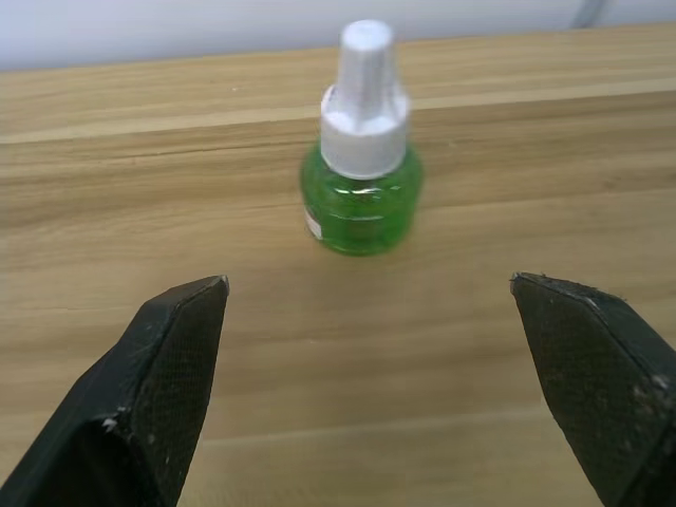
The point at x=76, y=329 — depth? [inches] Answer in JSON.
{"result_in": 5.7}
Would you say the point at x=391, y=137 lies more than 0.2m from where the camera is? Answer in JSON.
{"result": false}
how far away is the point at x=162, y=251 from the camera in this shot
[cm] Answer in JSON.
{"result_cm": 15.8}
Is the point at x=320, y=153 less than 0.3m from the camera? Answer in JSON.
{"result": true}
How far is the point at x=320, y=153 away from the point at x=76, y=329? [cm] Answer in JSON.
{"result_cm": 10.5}
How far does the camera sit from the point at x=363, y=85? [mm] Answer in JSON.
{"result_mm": 102}
